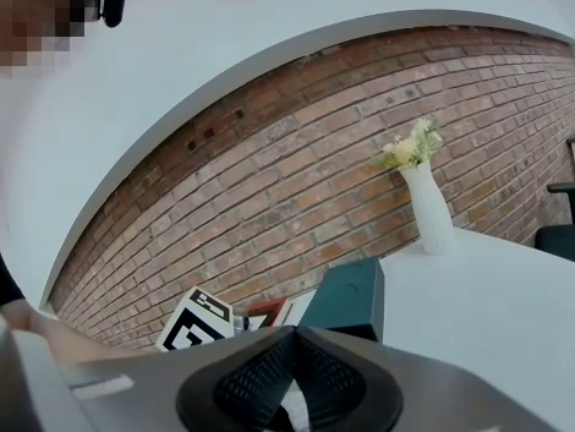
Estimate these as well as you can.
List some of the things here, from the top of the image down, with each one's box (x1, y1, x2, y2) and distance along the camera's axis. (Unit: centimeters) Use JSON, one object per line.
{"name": "yellow flower bouquet", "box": [378, 119, 443, 170], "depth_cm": 33.9}
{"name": "white vase", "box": [400, 160, 455, 255], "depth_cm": 40.5}
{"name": "dark green box", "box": [300, 257, 384, 343], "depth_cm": 35.6}

